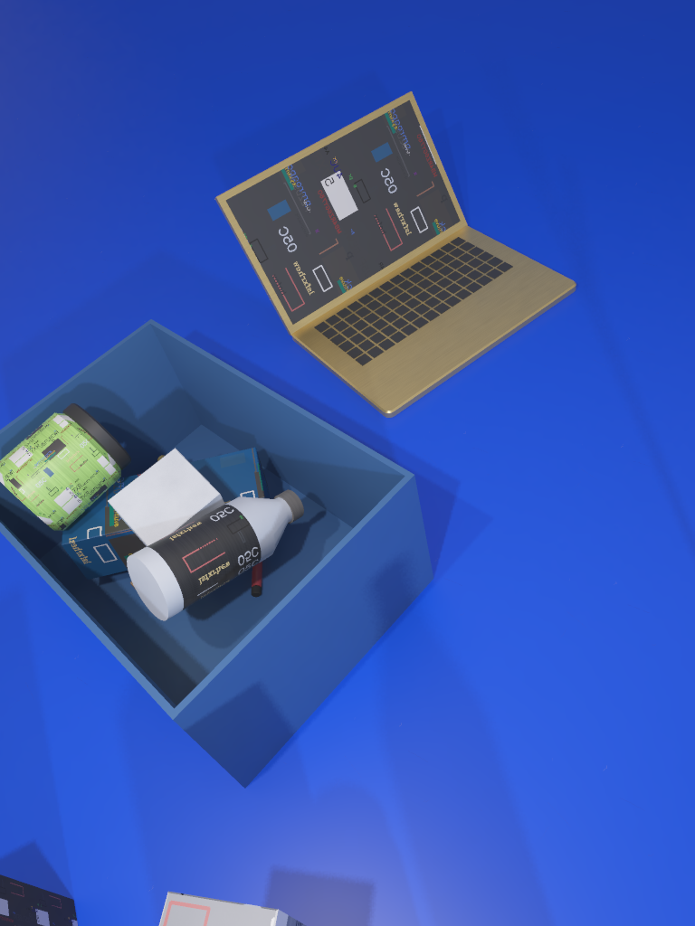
[request] Estimate the distance between the camera and the jar at pixel column 63, row 467. Tell me briefly.
[reply] Close to 26.3 in.
[request] When you look at this photo, can you tell me which of the two, the box at pixel column 166, row 498 or the spot at pixel column 339, row 342, is positioned farther away from the camera that took it? Answer in a sentence.
[reply] The spot at pixel column 339, row 342, it's more distant.
[request] Are the camera and the laptop at pixel column 383, row 259 more than 100 in apart?
[reply] nope
[request] From where the camera is, is the spot at pixel column 318, row 609 the more distant one compared to the spot at pixel column 333, row 465?
[reply] nope
[request] For this image, determine the depth of the bottle at pixel column 210, row 552. Answer in a sentence.
[reply] It's 24.0 in away.
[request] By how much does the camera's distance to the spot at pixel column 463, row 189 exceed its distance to the spot at pixel column 462, row 827? Tell me briefly.
[reply] 22.7 in more distance.
